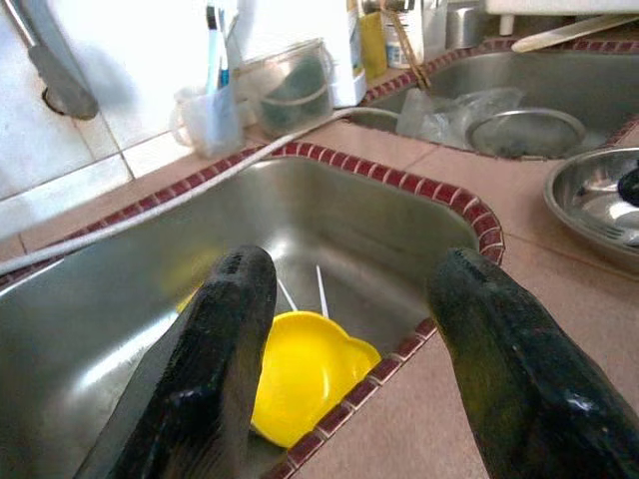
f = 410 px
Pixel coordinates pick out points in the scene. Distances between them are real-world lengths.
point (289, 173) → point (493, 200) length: 251 mm
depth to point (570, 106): 669 mm
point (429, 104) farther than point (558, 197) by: 374 mm
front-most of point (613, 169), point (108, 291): point (613, 169)
